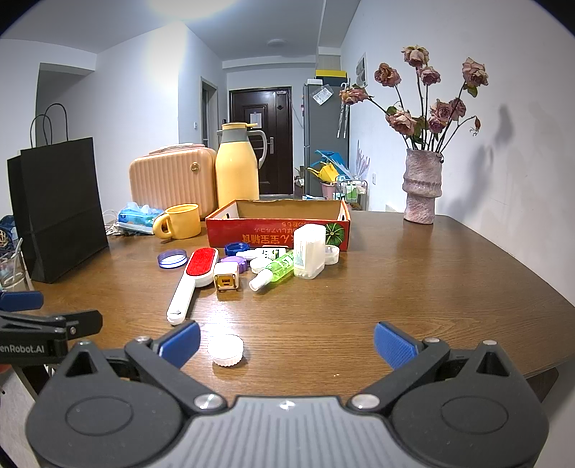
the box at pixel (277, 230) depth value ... 586 mm
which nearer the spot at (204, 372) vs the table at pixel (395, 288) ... the spot at (204, 372)
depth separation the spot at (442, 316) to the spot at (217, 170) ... 443 mm
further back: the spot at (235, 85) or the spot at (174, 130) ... the spot at (235, 85)
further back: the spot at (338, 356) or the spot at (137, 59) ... the spot at (137, 59)
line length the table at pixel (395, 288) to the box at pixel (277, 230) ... 282 mm
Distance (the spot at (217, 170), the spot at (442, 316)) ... 738 mm
